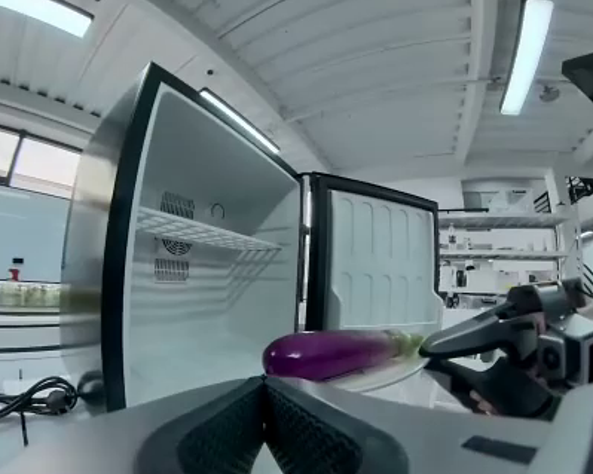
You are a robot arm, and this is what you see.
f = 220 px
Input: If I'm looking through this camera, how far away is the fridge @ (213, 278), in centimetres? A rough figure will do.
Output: 55 cm
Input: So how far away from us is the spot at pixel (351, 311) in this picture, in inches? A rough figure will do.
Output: 20 in
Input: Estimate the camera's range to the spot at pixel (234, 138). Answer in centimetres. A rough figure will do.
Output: 36 cm
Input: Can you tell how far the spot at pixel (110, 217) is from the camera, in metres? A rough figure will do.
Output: 0.18 m
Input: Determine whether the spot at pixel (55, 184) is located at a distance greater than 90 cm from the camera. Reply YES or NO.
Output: YES
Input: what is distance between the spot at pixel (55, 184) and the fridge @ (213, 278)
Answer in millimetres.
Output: 3299 mm
